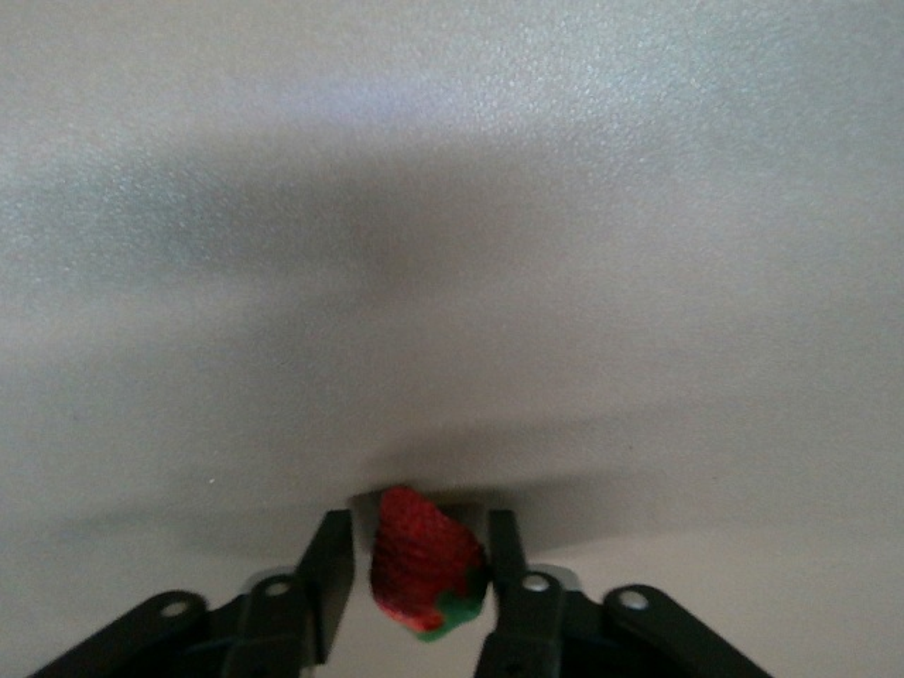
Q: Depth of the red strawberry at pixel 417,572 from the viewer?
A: 134 mm, roughly.
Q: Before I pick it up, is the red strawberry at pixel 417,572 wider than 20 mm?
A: Yes
